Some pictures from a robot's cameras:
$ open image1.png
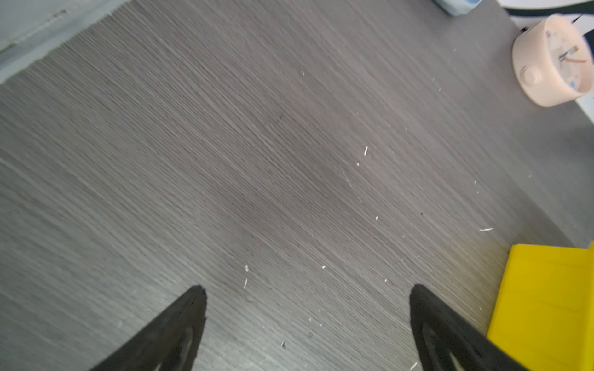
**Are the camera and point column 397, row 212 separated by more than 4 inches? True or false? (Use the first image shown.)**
true

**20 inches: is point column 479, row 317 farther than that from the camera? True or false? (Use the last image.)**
false

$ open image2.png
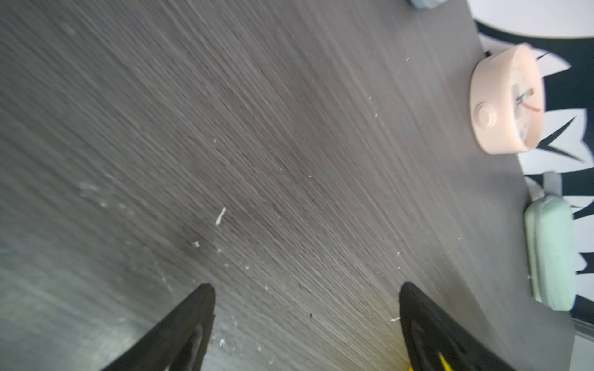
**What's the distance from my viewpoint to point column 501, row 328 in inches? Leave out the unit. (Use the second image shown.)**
12.1

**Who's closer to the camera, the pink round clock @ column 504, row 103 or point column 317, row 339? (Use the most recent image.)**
point column 317, row 339

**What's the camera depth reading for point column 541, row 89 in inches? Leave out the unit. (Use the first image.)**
12.3

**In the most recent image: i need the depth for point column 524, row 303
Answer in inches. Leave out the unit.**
14.2

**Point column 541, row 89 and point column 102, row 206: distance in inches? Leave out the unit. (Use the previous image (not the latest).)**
21.8

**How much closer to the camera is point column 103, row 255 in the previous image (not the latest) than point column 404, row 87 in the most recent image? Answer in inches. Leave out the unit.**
1.9

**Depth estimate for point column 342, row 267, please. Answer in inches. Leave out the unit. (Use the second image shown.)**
6.2

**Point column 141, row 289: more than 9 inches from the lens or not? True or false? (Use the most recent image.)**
false

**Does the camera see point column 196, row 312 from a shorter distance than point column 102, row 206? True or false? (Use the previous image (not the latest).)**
true

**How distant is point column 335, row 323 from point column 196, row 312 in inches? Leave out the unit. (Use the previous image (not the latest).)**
5.5

